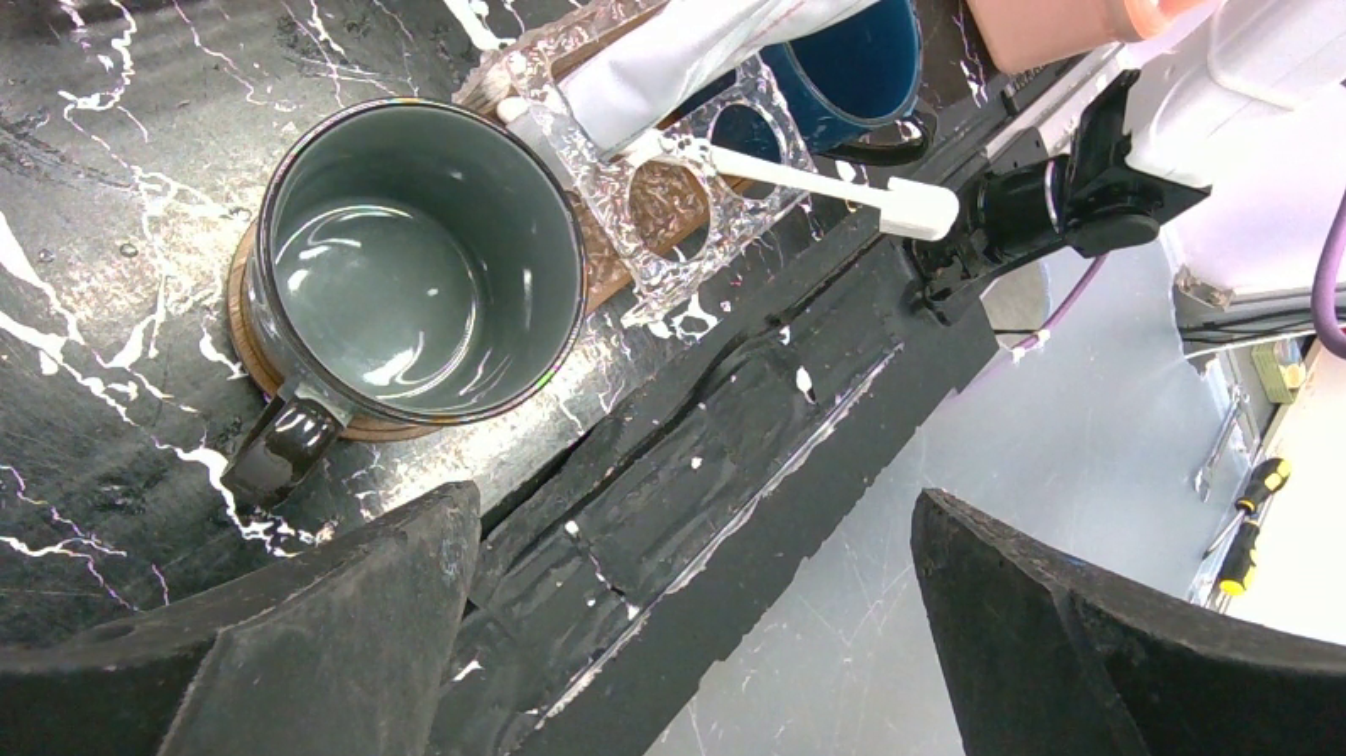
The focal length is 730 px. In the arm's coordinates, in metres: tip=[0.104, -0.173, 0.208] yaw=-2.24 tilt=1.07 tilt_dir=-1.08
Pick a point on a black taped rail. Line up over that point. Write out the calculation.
Black taped rail: pixel (711, 459)
Going straight down, the gripper lands at: (419, 475)
Gap right in the image ≈ 0.153 m
Gap up in the image ≈ 0.006 m
Image right, in the arm's axes = (cos(yaw), sin(yaw)) = (cos(-2.24), sin(-2.24)) = (-0.620, -0.784)
Image up, in the arm's axes = (-sin(yaw), cos(yaw)) = (0.784, -0.620)
Move = gap right × image right + gap up × image up = 0.153 × (-0.620, -0.784) + 0.006 × (0.784, -0.620) = (-0.090, -0.124) m
New position = tip + move = (0.104, -0.173) + (-0.090, -0.124) = (0.014, -0.297) m
Distance to move = √((-0.090)² + (-0.124)²) = 0.153 m
Lined up before moving (within 0.02 m)? 0.153 ≥ 0.02, so no
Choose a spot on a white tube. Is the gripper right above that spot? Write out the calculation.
White tube: pixel (677, 58)
Going straight down, the gripper lands at: (419, 475)
Gap right in the image ≈ 0.022 m
Gap up in the image ≈ 0.118 m
Image right, in the arm's axes = (cos(yaw), sin(yaw)) = (cos(-2.24), sin(-2.24)) = (-0.620, -0.784)
Image up, in the arm's axes = (-sin(yaw), cos(yaw)) = (0.784, -0.620)
Move = gap right × image right + gap up × image up = 0.022 × (-0.620, -0.784) + 0.118 × (0.784, -0.620) = (0.079, -0.090) m
New position = tip + move = (0.104, -0.173) + (0.079, -0.090) = (0.183, -0.263) m
Distance to move = √(0.079² + (-0.090)²) = 0.120 m
Lined up (within 0.02 m)? 0.120 ≥ 0.02, so no
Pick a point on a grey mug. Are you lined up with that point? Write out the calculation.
Grey mug: pixel (423, 261)
Going straight down, the gripper lands at: (419, 475)
Gap right in the image ≈ -0.012 m
Gap up in the image ≈ 0.081 m
Image right, in the arm's axes = (cos(yaw), sin(yaw)) = (cos(-2.24), sin(-2.24)) = (-0.620, -0.784)
Image up, in the arm's axes = (-sin(yaw), cos(yaw)) = (0.784, -0.620)
Move = gap right × image right + gap up × image up = -0.012 × (-0.620, -0.784) + 0.081 × (0.784, -0.620) = (0.071, -0.041) m
New position = tip + move = (0.104, -0.173) + (0.071, -0.041) = (0.175, -0.214) m
Distance to move = √(0.071² + (-0.041)²) = 0.082 m
Lined up (within 0.02 m)? 0.082 ≥ 0.02, so no
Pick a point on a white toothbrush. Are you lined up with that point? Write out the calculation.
White toothbrush: pixel (915, 210)
Going straight down, the gripper lands at: (419, 475)
Gap right in the image ≈ 0.136 m
Gap up in the image ≈ 0.101 m
Image right, in the arm's axes = (cos(yaw), sin(yaw)) = (cos(-2.24), sin(-2.24)) = (-0.620, -0.784)
Image up, in the arm's axes = (-sin(yaw), cos(yaw)) = (0.784, -0.620)
Move = gap right × image right + gap up × image up = 0.136 × (-0.620, -0.784) + 0.101 × (0.784, -0.620) = (-0.005, -0.169) m
New position = tip + move = (0.104, -0.173) + (-0.005, -0.169) = (0.099, -0.342) m
Distance to move = √((-0.005)² + (-0.169)²) = 0.169 m
Lined up (within 0.02 m)? 0.169 ≥ 0.02, so no
